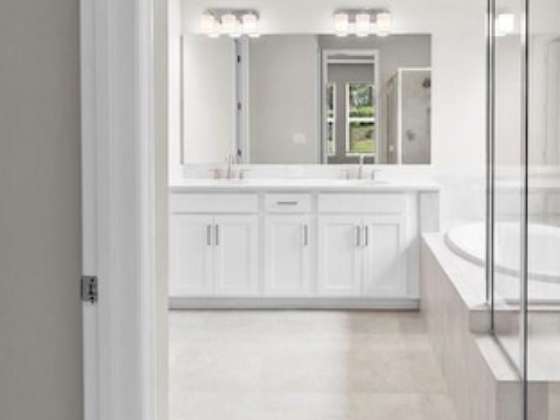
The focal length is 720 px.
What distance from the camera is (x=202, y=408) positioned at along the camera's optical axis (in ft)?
9.97

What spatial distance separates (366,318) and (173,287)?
1202 mm

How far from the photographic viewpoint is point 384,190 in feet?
14.3

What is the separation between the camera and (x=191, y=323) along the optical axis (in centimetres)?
428

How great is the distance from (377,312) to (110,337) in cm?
315

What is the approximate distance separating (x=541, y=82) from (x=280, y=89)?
3091 mm

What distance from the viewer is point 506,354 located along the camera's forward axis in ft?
7.26

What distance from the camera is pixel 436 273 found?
3.48 meters

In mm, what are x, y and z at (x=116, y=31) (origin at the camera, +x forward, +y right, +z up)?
(1346, -306, 335)

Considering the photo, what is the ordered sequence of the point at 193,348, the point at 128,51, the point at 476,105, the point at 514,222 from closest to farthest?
the point at 128,51
the point at 514,222
the point at 193,348
the point at 476,105

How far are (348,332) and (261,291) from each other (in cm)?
72

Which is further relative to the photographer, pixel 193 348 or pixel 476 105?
pixel 476 105

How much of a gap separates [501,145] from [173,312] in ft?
8.78

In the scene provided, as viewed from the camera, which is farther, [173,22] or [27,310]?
[173,22]

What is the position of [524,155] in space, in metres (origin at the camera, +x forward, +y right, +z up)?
(2.13, 0.75, 0.16)

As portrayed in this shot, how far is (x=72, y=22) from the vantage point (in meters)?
1.37

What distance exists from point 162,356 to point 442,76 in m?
3.65

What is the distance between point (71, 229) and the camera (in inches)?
55.9

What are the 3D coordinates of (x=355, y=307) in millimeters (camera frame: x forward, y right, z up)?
(4482, 473, -595)

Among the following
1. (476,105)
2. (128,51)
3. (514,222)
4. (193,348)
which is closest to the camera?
(128,51)

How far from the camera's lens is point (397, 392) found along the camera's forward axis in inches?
122

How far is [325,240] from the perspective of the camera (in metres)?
4.45

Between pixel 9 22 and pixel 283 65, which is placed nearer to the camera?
pixel 9 22
